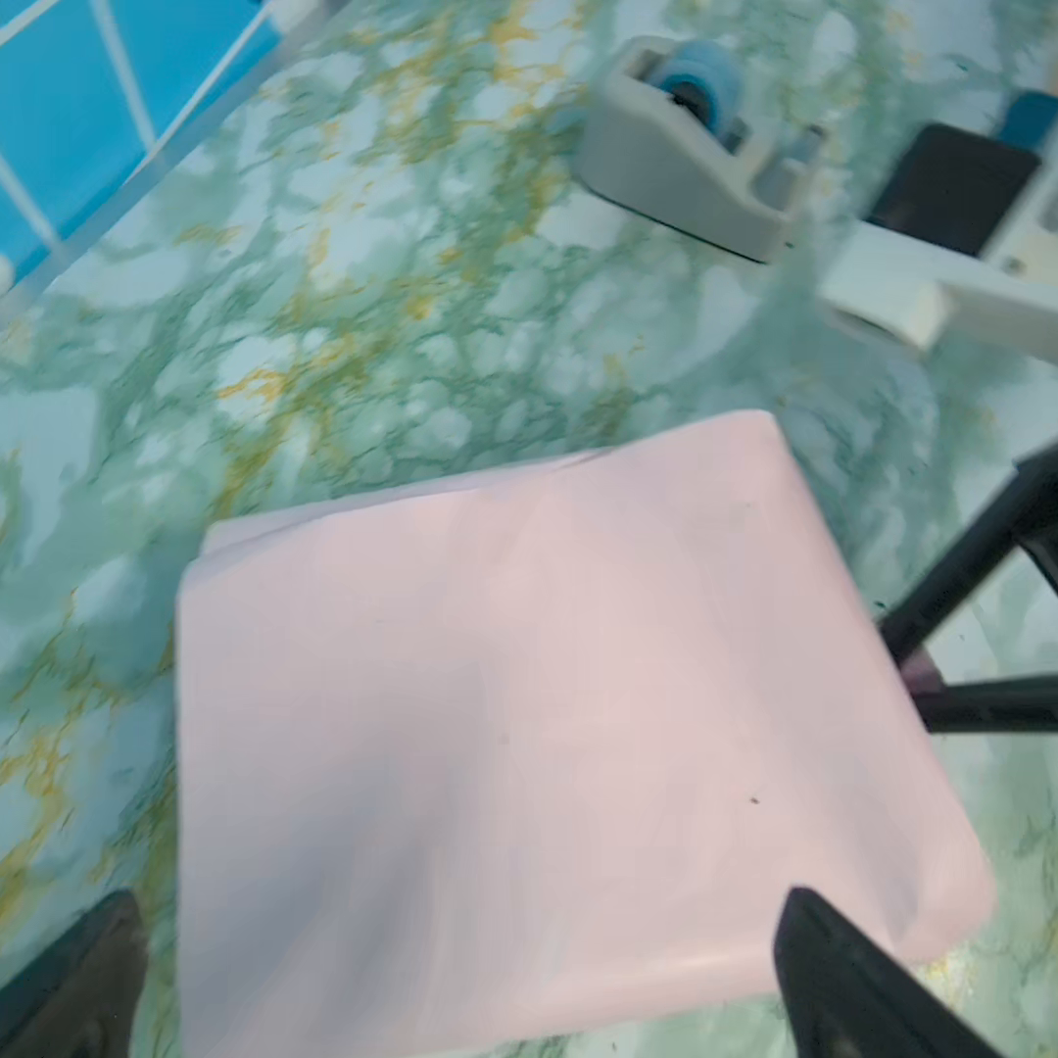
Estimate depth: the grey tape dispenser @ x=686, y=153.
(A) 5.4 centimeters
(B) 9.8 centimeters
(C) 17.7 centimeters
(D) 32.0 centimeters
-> (D) 32.0 centimeters
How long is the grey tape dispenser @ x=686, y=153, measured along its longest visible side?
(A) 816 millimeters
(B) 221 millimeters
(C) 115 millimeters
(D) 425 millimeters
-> (C) 115 millimeters
